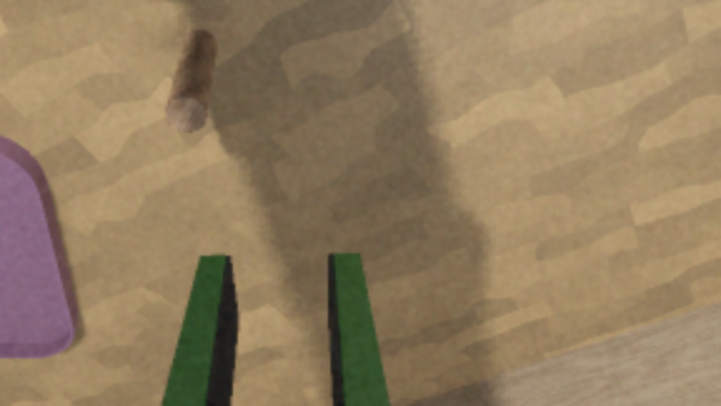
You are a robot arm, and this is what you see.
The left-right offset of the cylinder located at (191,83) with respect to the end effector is 1.7 inches to the left.
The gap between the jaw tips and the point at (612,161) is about 12.0 inches.
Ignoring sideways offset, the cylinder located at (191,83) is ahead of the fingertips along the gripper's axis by 5.2 inches.
